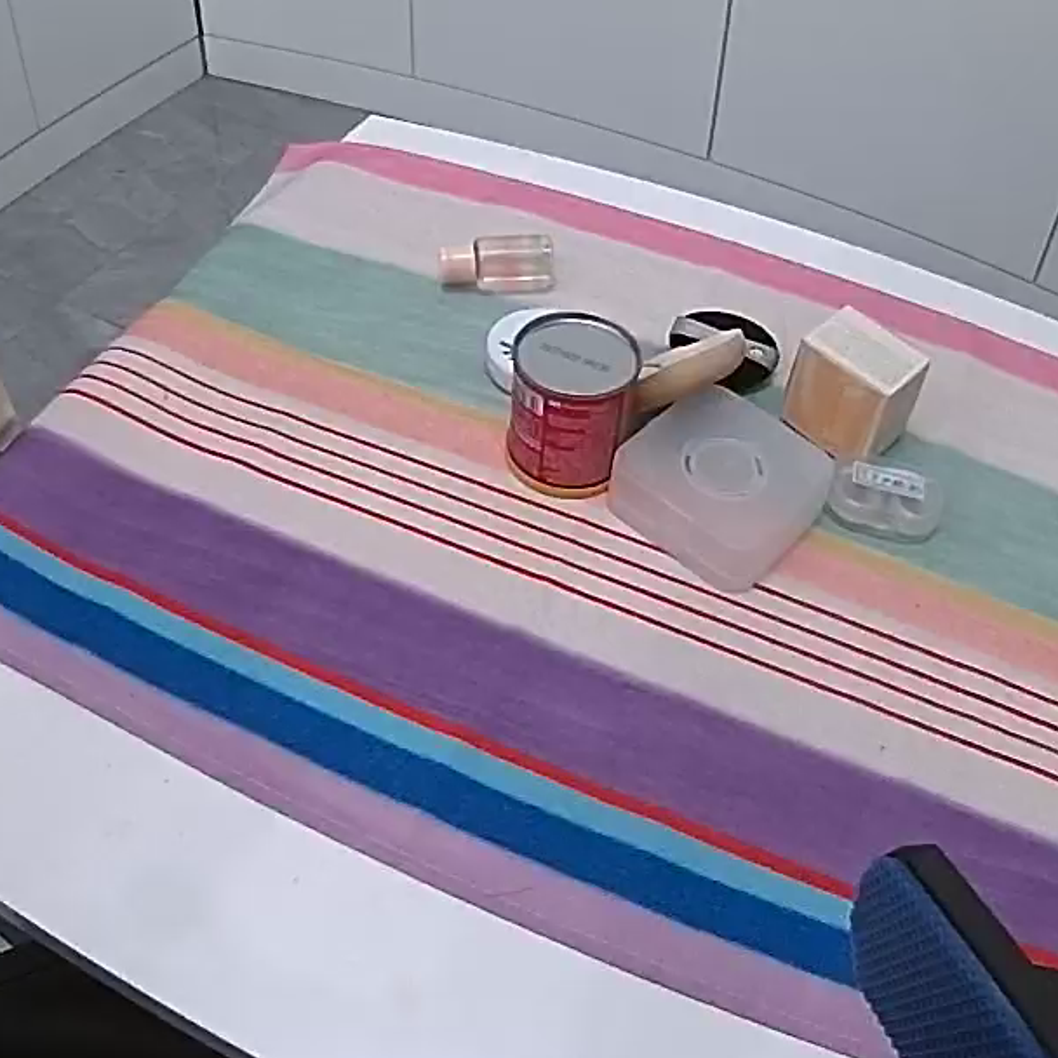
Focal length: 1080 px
Is it false that the striped cloth at <272, 543> sits right of the photo's centre?
A. no
B. yes
=> B. yes
In a list sorted by decreasing x-coordinate, would an object exactly at the image centre come after or before the tan box at <851, 378>?
A. before
B. after
=> B. after
